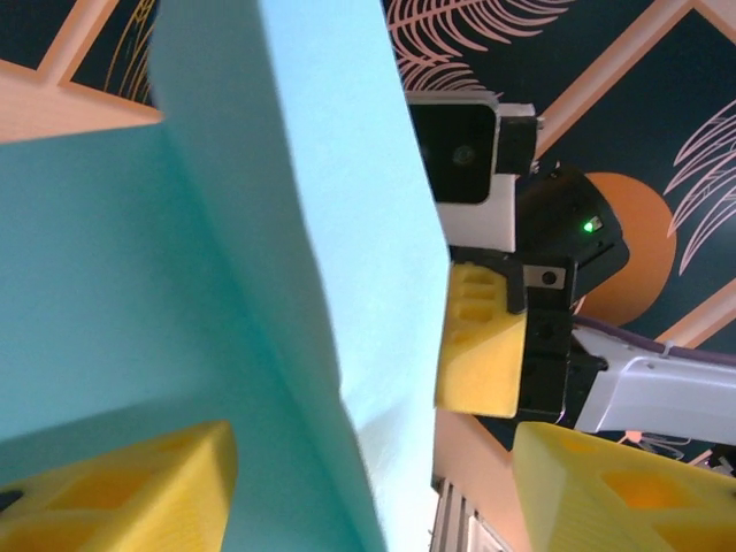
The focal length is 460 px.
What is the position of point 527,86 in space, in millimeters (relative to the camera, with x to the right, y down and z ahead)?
(230, -274, 645)

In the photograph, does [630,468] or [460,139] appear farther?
[460,139]

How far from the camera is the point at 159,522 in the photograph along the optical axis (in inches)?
2.44

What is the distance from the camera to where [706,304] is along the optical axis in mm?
621

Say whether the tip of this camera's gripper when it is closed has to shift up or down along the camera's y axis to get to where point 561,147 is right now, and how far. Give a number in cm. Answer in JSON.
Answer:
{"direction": "up", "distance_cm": 22.0}

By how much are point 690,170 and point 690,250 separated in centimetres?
10.7

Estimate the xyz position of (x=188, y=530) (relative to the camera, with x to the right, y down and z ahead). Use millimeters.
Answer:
(-28, 40, 72)

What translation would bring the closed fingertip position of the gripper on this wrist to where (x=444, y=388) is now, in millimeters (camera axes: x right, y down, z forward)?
(20, -4, 32)

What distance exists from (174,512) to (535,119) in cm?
17.6

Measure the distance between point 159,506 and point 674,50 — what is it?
2.498 ft

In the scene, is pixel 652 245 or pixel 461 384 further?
pixel 652 245

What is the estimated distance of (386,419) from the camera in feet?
0.33

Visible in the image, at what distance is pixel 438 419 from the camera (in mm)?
755

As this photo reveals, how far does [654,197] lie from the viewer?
618mm

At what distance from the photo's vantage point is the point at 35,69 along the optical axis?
514mm

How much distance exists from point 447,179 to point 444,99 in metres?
0.03

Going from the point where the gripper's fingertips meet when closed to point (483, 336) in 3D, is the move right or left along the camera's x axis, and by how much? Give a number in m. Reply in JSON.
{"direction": "right", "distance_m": 0.033}

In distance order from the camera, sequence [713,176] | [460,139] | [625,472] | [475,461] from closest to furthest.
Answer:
[625,472] → [460,139] → [713,176] → [475,461]

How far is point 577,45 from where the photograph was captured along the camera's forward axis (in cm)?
62.1

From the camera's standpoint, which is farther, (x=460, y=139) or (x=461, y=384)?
(x=460, y=139)

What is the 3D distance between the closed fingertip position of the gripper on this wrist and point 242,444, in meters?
0.03

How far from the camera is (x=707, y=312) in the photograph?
2.041ft

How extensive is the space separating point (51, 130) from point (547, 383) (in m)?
0.67

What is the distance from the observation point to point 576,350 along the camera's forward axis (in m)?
0.30

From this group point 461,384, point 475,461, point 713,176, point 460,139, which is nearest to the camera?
point 461,384

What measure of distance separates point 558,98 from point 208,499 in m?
0.69

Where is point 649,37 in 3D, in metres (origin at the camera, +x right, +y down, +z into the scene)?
(0.376, -0.320, 0.597)
